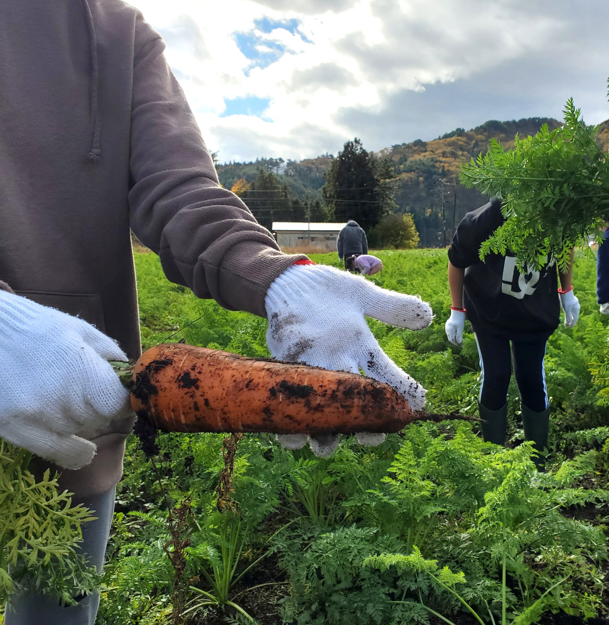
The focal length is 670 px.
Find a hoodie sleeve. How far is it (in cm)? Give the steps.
Pixel: (192, 195)
Edge pixels: (137, 25), (244, 310)
Size in the image = sqrt((244 - 137)^2 + (310 - 25)^2) = 304 px
Real size: about 37.0 cm
Depth = focal length * real size / size in the image = 670 * 37.0 / 304 = 81.5 cm
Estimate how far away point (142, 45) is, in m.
0.879
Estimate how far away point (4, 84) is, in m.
0.796
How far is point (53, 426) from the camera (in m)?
0.730
